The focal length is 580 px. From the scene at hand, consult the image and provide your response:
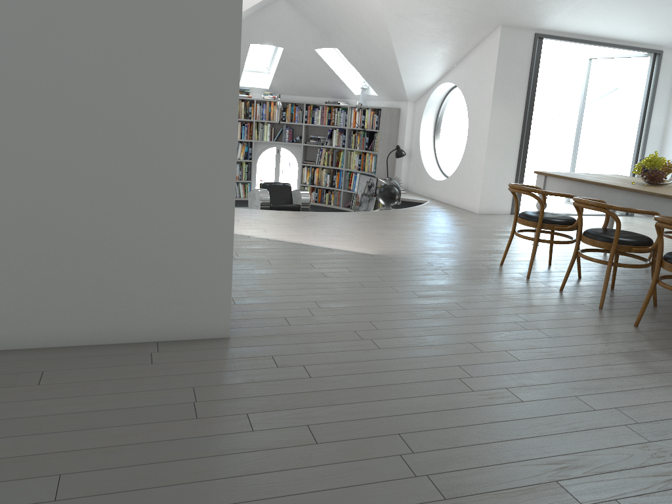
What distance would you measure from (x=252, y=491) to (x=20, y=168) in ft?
5.71

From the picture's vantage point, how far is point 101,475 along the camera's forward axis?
6.11 ft

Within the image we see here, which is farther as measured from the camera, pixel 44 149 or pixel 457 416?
pixel 44 149

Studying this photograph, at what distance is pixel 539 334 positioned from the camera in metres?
3.44

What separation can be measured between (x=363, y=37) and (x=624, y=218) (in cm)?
461

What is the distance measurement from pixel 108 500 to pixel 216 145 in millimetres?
1632

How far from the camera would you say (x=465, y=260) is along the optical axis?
5.17m

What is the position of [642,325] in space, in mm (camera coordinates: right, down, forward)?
(1964, 586, 3732)

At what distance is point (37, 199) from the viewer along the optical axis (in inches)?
103

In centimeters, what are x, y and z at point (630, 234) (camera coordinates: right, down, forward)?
(211, 0, 418)

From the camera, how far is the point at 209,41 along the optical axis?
270 centimetres

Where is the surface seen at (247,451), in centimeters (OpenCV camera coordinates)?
(-31, 76, 205)

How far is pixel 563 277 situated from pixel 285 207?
508 centimetres

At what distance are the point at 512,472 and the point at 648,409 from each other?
3.10 ft

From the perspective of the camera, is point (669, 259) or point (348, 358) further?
point (669, 259)

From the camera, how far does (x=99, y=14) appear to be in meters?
2.54

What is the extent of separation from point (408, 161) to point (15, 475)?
8.60 meters

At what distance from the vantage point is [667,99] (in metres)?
8.52

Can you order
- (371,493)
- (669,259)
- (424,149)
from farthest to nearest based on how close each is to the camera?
(424,149), (669,259), (371,493)

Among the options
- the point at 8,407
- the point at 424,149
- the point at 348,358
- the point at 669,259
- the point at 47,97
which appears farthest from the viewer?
the point at 424,149

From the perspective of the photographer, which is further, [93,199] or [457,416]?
[93,199]

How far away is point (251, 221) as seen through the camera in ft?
20.3

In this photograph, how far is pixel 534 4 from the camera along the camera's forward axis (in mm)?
7003
